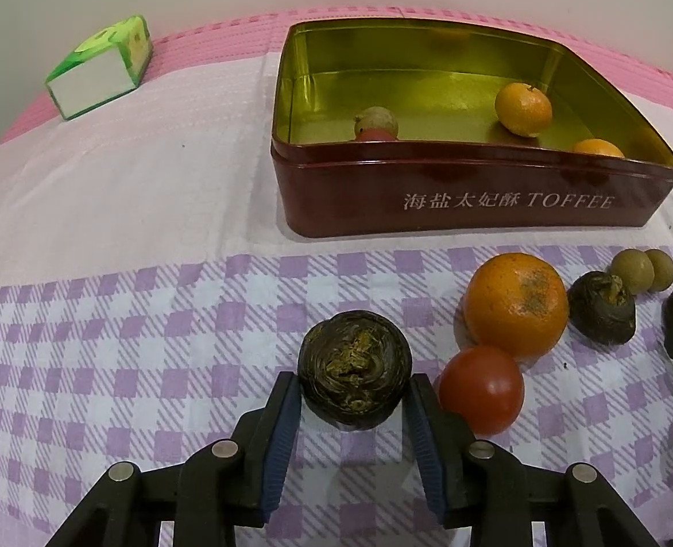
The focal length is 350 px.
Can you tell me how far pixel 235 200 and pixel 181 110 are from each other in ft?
0.442

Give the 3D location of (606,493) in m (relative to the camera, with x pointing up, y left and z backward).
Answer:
(-0.047, -0.059, -0.048)

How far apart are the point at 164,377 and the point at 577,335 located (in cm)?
18.0

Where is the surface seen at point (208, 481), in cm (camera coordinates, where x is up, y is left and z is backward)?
(-4.5, 2.8, -6.3)

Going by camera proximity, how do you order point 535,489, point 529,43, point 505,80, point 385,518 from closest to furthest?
point 535,489
point 385,518
point 529,43
point 505,80

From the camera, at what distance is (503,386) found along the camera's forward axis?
9.7cm

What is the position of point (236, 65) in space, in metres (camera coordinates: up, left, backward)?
(0.198, 0.097, -0.284)

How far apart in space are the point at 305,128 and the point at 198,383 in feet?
0.542

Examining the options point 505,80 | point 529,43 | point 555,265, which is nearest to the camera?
point 555,265

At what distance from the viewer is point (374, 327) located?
11.2 cm

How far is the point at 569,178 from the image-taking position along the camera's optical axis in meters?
0.134

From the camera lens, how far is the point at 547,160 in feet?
0.413

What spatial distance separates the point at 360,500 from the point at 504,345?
7.3 cm

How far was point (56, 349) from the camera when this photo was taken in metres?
0.136

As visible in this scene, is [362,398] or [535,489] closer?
[535,489]

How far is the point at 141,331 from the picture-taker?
0.461 ft

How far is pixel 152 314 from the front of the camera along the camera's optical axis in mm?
145

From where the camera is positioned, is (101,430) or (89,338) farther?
(89,338)

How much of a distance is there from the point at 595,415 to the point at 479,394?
70mm

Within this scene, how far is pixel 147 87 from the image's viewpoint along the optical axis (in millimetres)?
284

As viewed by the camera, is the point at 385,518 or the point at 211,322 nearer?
the point at 385,518

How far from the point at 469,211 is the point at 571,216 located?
0.212 feet

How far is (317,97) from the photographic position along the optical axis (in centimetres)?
23.7
